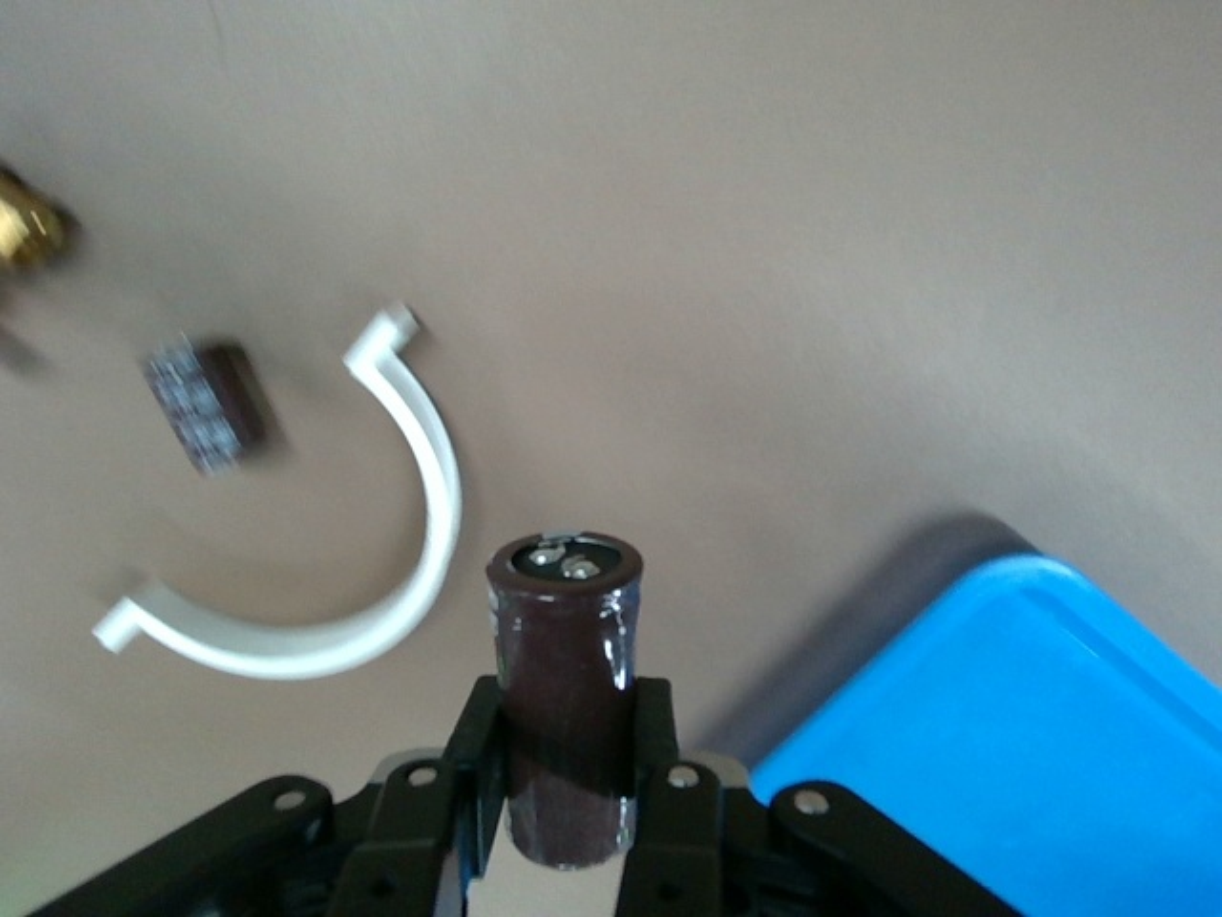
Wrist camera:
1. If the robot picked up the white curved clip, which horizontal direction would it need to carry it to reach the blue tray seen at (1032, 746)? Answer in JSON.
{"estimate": "right"}
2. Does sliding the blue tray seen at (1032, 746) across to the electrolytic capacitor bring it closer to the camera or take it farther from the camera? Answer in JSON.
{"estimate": "closer"}
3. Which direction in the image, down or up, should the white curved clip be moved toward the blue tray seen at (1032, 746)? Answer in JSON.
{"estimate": "down"}
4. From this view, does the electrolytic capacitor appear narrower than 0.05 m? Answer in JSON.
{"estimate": true}
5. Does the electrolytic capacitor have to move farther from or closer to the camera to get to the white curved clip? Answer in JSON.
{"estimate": "farther"}
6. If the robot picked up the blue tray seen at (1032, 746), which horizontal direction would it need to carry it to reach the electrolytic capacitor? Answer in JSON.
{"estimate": "left"}
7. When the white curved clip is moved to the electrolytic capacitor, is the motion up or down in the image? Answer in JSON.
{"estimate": "down"}
